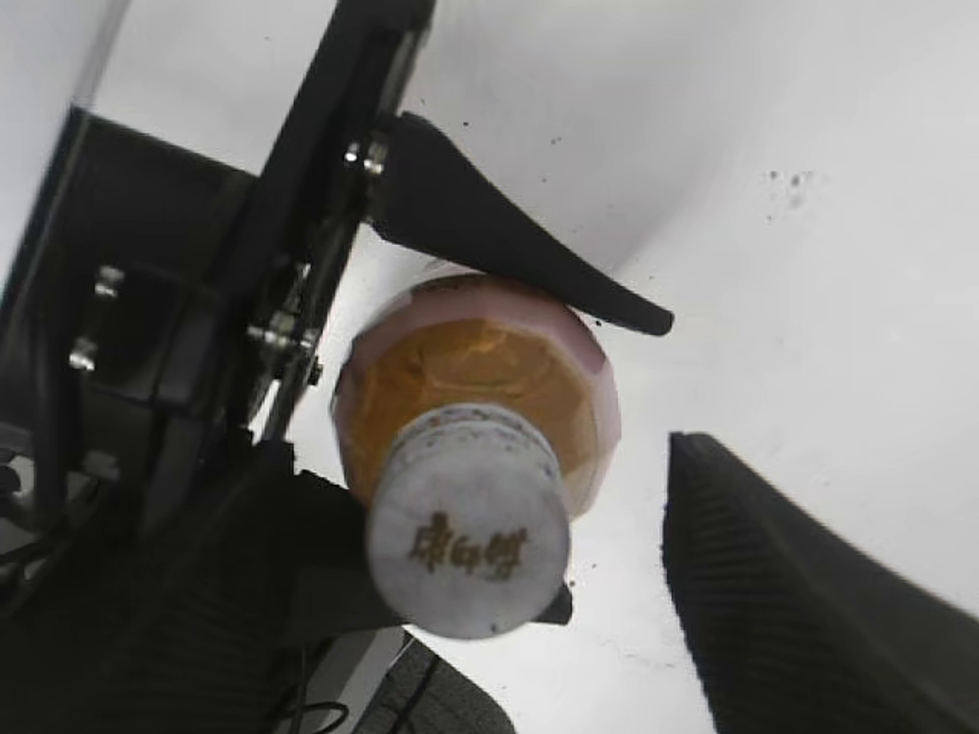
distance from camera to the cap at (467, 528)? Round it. 4 inches.
